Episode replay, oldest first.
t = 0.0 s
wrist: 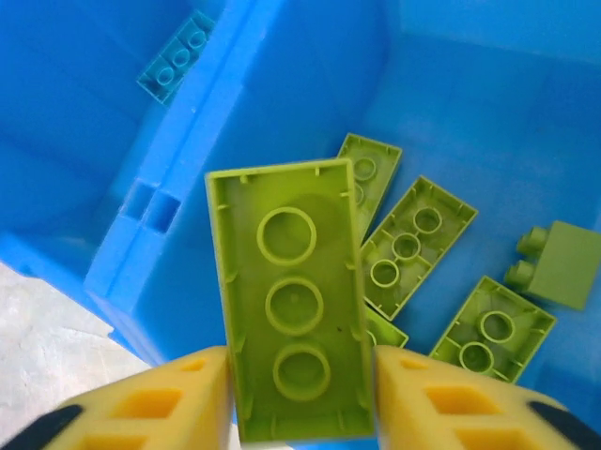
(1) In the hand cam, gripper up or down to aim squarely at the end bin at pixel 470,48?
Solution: up
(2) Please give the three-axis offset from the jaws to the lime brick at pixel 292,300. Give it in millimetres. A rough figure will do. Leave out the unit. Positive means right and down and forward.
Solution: (-2, -19, 2)
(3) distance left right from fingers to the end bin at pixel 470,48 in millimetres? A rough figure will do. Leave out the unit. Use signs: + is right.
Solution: 95
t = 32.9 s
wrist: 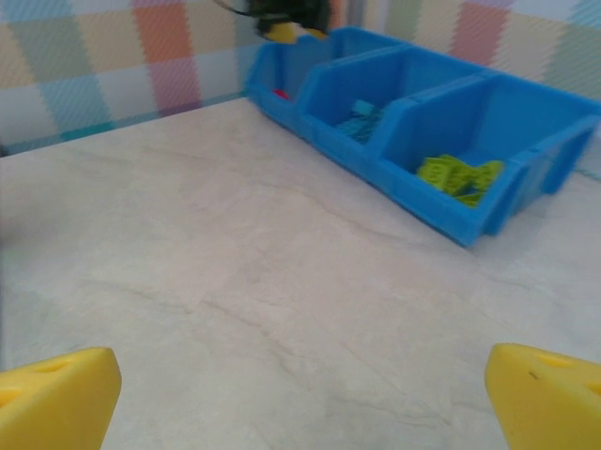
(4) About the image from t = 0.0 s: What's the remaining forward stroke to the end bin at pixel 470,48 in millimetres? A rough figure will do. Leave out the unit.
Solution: 161
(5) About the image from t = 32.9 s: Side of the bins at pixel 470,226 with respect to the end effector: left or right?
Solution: right
